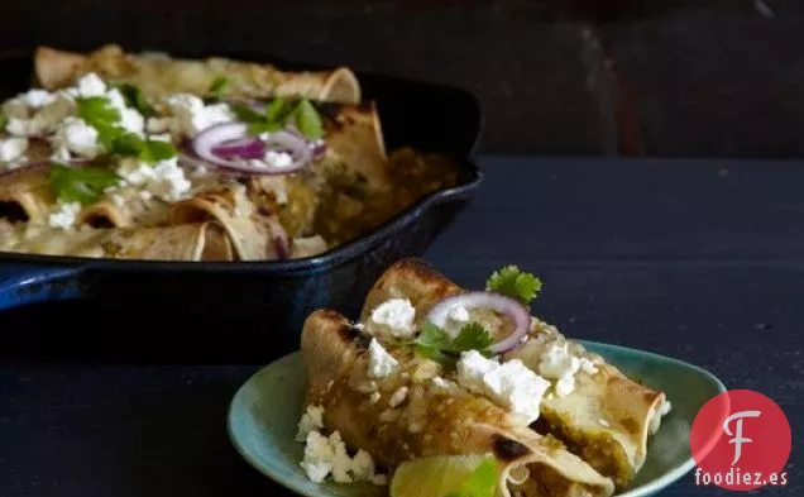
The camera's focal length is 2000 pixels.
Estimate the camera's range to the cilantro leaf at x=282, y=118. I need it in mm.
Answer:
Its depth is about 887 mm.
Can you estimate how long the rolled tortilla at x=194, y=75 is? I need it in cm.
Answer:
That's around 15.2 cm.
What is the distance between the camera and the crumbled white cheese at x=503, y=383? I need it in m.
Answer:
0.663 m, roughly.
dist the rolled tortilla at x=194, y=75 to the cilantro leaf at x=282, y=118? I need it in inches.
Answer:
That's roughly 2.7 in.
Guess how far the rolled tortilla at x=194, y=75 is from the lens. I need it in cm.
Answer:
Approximately 93.3 cm.
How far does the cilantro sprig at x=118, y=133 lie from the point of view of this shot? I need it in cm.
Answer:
Estimated at 85.1 cm.
